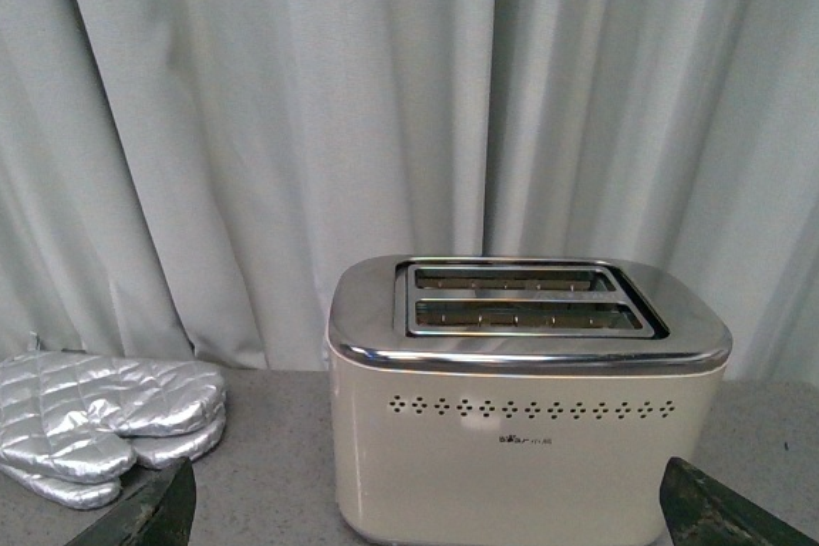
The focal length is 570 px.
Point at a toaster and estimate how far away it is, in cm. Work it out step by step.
Location: (516, 398)
Opposite edges: (332, 403), (709, 409)
Span in pixels = sqrt((709 - 332)^2 + (409 - 403)^2) = 377 px
True span ≈ 22.9 cm
Distance = focal length * true span / span in pixels = 570 * 22.9 / 377 = 34.6 cm
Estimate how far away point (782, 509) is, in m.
0.449
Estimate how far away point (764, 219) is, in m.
0.528
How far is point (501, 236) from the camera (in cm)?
55.9
